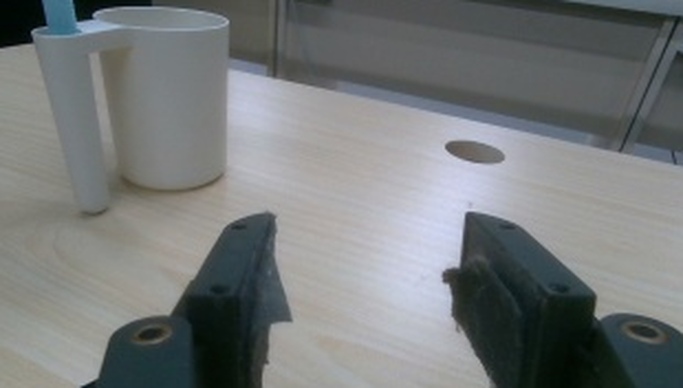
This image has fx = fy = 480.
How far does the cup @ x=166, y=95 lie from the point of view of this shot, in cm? Depth: 26.2 cm.
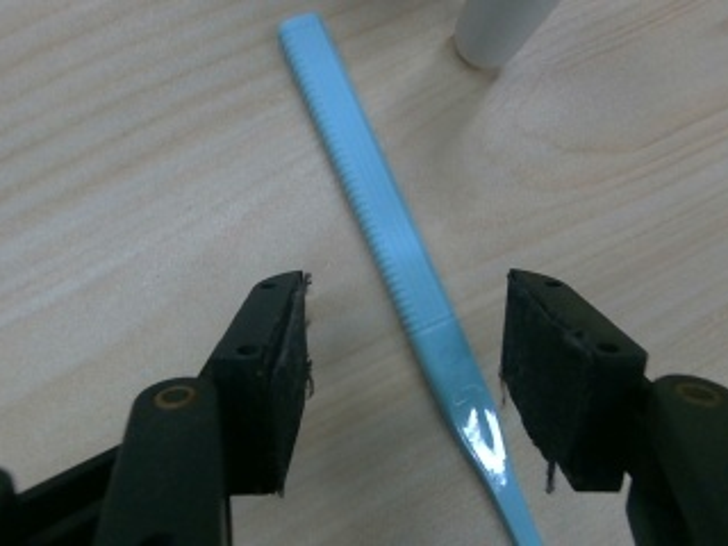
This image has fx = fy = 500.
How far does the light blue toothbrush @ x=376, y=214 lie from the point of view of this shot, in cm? Depth: 12.5 cm.
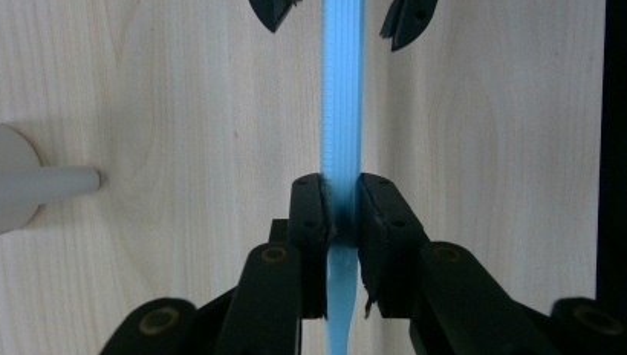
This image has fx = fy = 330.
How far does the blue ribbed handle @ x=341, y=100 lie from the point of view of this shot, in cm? Depth: 8.2 cm.
